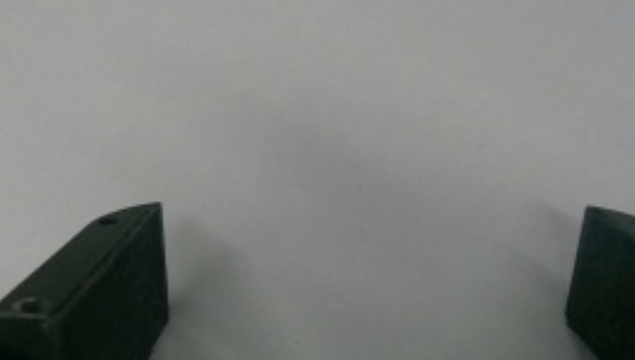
Point [49, 290] or point [560, 91], farther from camera?
point [560, 91]
Point [232, 329] or point [164, 57], farther from camera?
point [164, 57]
Say the depth of point [193, 152]. Use inches.
4.8 in
How far does the camera sit from point [480, 144] (inches)?
4.8 in
Guess how far point [79, 40] is from the lens. Use inches.
5.5 in
